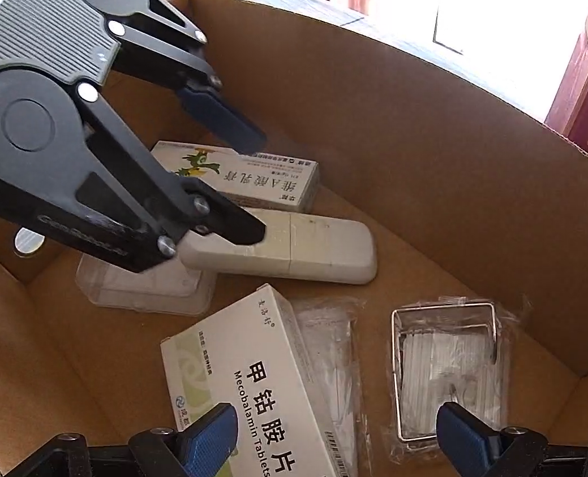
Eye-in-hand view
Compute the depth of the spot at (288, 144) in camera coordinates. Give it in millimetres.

Around 280 millimetres

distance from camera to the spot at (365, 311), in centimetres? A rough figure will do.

Around 23 centimetres

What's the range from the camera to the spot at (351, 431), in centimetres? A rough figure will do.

Around 18 centimetres

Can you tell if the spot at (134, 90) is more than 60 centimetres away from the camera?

No

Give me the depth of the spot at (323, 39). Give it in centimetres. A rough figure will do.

Around 20 centimetres

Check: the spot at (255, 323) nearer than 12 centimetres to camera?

No

